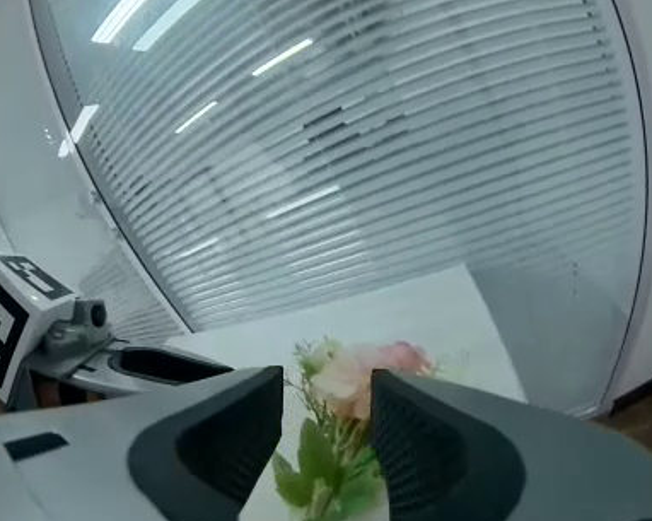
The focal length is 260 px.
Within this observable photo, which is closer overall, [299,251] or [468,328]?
[468,328]

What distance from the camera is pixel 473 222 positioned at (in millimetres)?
385

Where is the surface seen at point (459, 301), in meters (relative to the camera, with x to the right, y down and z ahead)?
(0.194, 0.061, 0.347)

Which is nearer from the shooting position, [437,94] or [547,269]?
[437,94]

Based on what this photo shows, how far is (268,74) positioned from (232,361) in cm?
51.4

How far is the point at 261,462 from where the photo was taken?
0.266ft

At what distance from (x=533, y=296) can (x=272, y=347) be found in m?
0.508

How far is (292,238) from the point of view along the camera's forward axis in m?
0.472

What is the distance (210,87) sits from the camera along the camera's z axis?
14.50 inches

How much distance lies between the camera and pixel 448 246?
41.3 centimetres

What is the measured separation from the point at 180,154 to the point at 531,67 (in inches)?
24.32

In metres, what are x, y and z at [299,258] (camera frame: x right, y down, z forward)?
(-0.051, -0.003, 0.489)

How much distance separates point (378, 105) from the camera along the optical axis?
339mm

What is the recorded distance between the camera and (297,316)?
514 mm

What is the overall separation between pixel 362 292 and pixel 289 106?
0.348 m

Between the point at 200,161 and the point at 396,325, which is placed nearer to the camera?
the point at 396,325

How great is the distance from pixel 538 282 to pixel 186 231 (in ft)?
2.360

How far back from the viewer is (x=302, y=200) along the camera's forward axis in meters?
0.433

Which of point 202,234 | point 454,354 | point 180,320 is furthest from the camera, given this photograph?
point 180,320

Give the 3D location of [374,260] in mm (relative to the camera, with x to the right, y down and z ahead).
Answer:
(86, 0, 453)

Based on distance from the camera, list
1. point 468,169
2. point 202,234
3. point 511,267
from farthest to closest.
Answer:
point 202,234 > point 511,267 > point 468,169

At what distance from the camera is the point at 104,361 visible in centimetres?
13.8

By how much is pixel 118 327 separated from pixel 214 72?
95.3 centimetres
